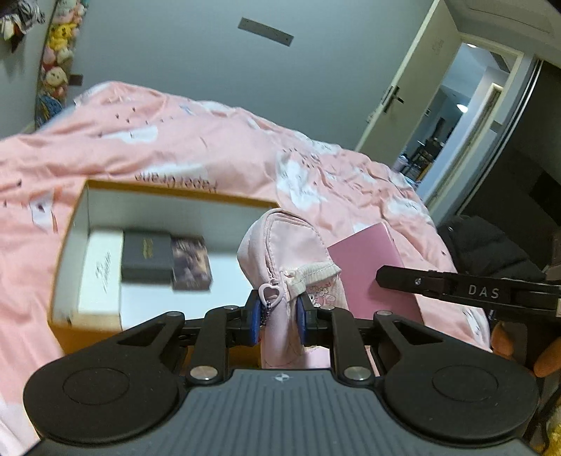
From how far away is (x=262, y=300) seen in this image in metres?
0.130

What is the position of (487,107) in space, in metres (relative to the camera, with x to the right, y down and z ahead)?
(2.543, -1.568, 2.189)

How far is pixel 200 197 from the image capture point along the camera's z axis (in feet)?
1.197

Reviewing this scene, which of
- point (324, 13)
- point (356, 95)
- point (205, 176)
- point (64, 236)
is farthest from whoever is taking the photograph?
point (356, 95)

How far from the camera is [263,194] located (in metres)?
0.571

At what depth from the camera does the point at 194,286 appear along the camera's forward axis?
1.173ft

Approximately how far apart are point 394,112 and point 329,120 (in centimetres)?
57.7

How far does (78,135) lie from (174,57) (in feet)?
4.871

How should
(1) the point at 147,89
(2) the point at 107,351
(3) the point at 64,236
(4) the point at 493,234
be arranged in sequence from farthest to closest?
(1) the point at 147,89
(4) the point at 493,234
(3) the point at 64,236
(2) the point at 107,351

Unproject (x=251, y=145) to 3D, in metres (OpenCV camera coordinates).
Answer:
(-0.071, -0.212, 0.602)

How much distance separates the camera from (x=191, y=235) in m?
0.408

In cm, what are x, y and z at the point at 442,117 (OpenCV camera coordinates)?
(298.1, -215.8, 382.1)

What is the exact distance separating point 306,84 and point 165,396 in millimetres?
2154

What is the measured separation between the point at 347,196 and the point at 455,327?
1.872ft

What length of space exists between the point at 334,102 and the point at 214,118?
162.4 centimetres

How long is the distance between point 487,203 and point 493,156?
0.399 metres

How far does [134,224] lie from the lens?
1.145 ft

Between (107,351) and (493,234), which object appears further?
(493,234)

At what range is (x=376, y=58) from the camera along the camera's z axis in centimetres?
174.9

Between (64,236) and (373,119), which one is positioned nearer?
(64,236)

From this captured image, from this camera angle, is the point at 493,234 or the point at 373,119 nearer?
the point at 493,234

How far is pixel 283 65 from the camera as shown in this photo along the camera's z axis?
5.547 feet

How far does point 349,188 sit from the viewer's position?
910 millimetres
